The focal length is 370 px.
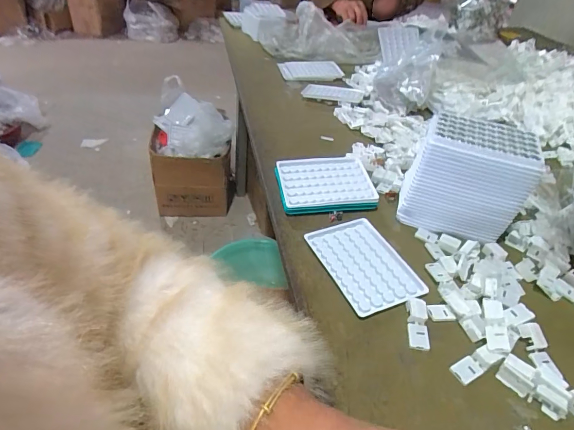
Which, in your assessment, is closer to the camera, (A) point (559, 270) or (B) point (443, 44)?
(A) point (559, 270)

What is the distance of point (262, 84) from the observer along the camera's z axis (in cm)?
84.0

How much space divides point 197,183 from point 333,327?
1.12 m

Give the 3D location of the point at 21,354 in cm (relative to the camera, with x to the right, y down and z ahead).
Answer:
(-10.2, 5.3, 14.2)

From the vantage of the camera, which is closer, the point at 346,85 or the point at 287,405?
the point at 287,405

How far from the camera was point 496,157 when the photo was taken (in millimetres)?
441

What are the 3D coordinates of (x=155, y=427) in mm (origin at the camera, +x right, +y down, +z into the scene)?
(-78, 127, 221)

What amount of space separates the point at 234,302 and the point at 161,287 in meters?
0.06

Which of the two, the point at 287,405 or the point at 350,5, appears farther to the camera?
the point at 350,5

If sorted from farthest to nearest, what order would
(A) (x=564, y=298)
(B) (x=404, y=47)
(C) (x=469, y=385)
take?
(B) (x=404, y=47) > (A) (x=564, y=298) > (C) (x=469, y=385)

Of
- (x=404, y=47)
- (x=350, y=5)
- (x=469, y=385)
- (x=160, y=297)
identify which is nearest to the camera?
(x=160, y=297)

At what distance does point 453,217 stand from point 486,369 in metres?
0.19

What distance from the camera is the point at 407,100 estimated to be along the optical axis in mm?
767

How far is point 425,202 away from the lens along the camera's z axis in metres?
0.49

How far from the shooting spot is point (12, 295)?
14.5 centimetres

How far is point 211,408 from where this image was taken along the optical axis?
207 millimetres

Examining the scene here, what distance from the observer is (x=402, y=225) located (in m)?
0.52

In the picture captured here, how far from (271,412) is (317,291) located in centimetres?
21.0

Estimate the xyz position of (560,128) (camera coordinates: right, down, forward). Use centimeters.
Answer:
(53.0, -16.8, 73.4)

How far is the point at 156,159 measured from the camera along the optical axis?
1344 mm

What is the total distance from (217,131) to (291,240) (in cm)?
98.2

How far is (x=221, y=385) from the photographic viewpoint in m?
0.21

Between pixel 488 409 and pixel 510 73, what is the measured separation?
78.9 centimetres
